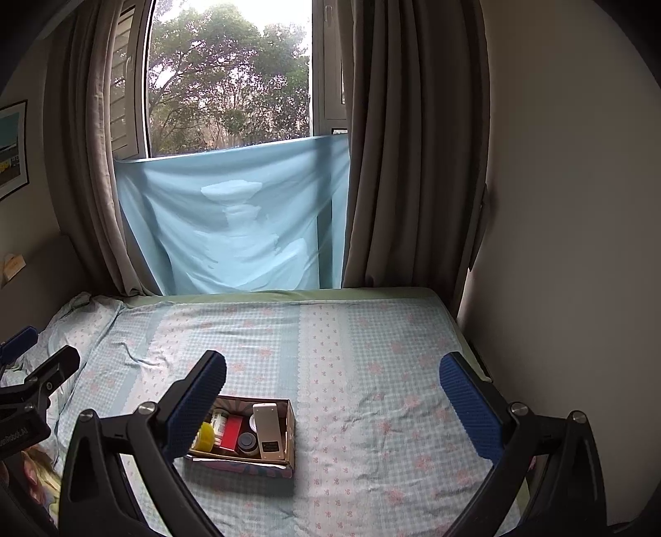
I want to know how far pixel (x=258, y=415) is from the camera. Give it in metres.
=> Roughly 0.513 m.
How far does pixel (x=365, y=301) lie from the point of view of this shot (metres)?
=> Roughly 1.026 m.
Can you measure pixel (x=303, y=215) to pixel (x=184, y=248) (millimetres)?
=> Roughly 557 mm.
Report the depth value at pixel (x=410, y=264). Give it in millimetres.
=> Roughly 1009 mm.
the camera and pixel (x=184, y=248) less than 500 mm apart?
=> No.
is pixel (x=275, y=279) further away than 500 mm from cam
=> Yes.
